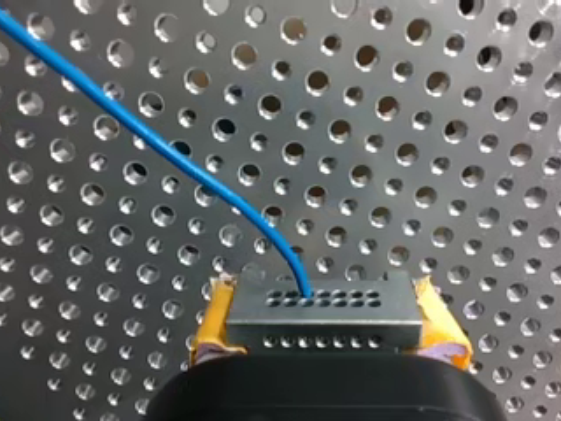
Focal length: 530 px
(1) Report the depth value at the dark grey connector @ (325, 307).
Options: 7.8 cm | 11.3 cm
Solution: 11.3 cm
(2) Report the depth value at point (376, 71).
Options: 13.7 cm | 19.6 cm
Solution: 19.6 cm
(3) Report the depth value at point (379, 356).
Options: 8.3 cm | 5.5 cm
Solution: 8.3 cm
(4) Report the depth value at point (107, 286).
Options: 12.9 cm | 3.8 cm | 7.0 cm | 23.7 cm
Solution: 23.7 cm
